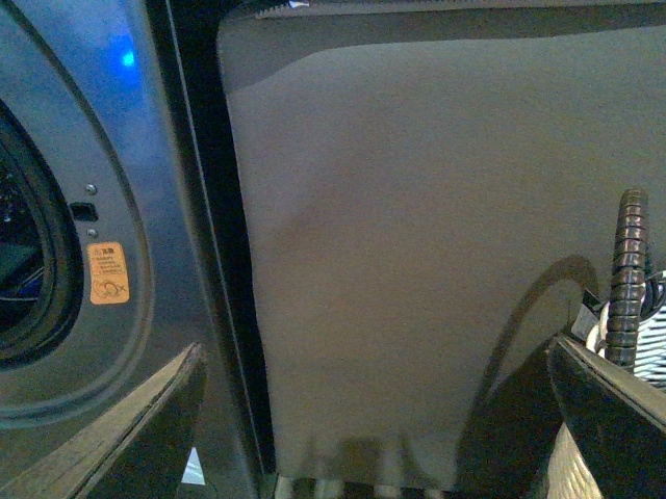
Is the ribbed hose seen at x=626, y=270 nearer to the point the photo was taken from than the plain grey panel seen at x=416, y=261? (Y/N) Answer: Y
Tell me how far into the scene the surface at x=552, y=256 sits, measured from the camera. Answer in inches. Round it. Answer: 13 in
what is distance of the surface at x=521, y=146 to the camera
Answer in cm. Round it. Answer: 28 cm
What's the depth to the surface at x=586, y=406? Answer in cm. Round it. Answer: 9 cm
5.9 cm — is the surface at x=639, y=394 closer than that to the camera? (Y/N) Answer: N
